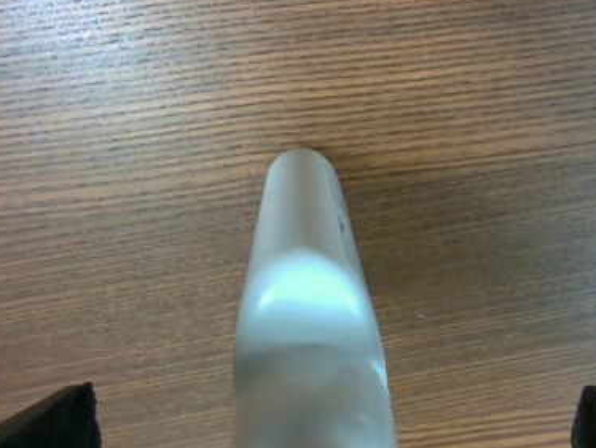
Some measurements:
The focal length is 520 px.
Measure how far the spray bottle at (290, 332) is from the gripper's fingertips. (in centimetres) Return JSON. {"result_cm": 1.7}
